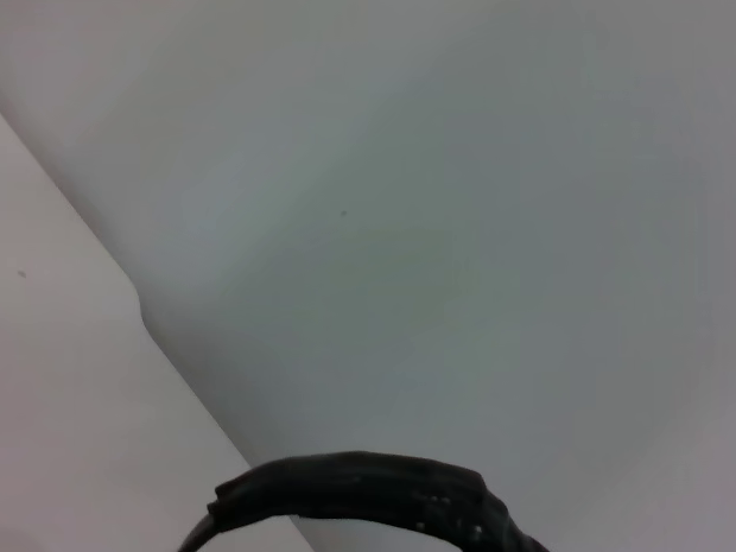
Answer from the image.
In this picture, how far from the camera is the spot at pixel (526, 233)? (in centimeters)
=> 44.5 centimeters
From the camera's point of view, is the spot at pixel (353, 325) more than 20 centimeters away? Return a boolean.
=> true
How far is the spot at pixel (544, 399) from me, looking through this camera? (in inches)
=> 17.0 inches
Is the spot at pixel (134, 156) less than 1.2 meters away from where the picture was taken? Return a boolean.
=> true
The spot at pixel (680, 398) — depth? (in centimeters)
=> 40.4 centimeters
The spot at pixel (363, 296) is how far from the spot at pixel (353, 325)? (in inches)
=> 0.8 inches
